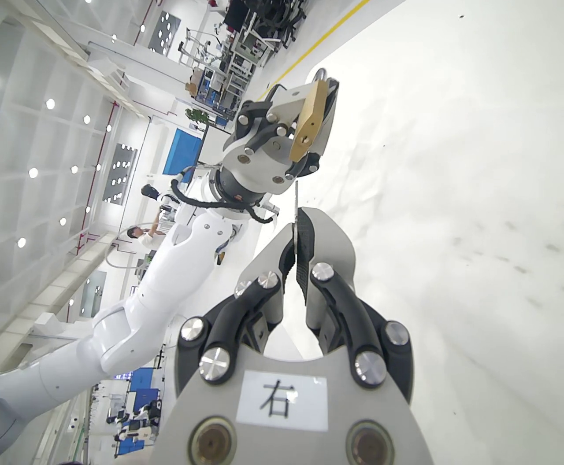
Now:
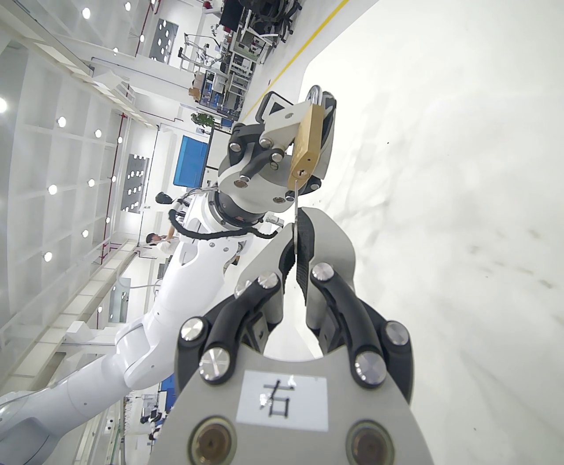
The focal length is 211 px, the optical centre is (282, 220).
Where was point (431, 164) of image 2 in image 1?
[421, 163]
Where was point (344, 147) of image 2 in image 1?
[340, 146]
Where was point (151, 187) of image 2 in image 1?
[137, 179]
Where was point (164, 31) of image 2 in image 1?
[166, 23]
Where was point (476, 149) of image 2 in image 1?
[462, 150]
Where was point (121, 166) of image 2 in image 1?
[107, 155]
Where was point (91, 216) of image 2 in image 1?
[71, 204]
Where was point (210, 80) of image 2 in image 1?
[209, 77]
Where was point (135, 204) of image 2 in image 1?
[118, 195]
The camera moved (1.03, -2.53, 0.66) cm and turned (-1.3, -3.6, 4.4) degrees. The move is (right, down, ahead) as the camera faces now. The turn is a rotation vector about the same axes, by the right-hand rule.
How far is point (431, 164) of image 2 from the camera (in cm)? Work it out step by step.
In image 1: (421, 163)
Lens distortion: small
With the camera's turn undone = (421, 163) rotated by (1.3, 3.6, -4.4) degrees = (437, 144)
Shift in y = 144 - 164 = -20 px
Pixels from centre = 144 - 220 = -76 px
Depth = (focal length * move down - pixels from centre * move ahead) / shift = (211 * (-2.53) - (-76) * 0.66) / (-20) = (-533.83 - (-50.16)) / (-20) = -483.67 / (-20) = 24.2 cm
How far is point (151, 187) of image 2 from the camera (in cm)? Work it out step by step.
In image 1: (137, 179)
Lens distortion: too large to triangulate
Depth ~ 603.6 cm
